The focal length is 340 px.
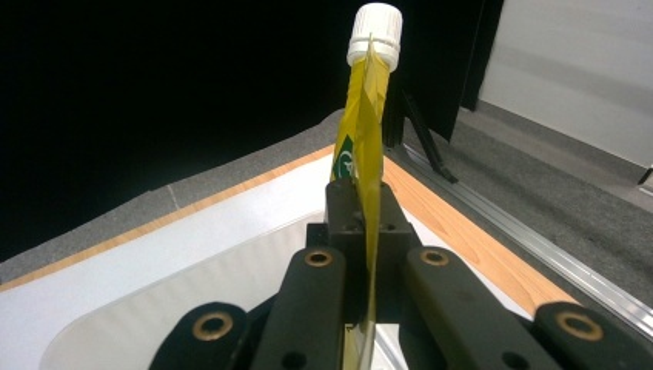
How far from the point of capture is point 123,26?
924 millimetres

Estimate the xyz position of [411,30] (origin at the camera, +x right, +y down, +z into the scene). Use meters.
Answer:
(0.326, -0.585, 1.264)

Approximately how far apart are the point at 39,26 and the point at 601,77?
179.5 cm

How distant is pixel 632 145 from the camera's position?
1262mm

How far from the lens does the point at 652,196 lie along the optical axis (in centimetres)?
124.4

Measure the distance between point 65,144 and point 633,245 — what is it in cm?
184.9

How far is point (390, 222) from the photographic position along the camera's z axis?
82mm

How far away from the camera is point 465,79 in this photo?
3.857ft

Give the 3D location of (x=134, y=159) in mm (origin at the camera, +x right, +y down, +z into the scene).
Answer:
(-669, -87, 1166)

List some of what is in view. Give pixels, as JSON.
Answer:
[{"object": "pouch", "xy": [362, 139]}, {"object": "white cap", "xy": [373, 34]}]

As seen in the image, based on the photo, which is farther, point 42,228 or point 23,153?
point 42,228

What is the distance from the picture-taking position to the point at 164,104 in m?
1.105

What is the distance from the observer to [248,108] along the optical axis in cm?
128.7

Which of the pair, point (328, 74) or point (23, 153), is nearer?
point (23, 153)

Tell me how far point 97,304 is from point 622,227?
59.45 inches

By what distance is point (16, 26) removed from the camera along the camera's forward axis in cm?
81.6

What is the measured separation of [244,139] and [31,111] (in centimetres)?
65.4
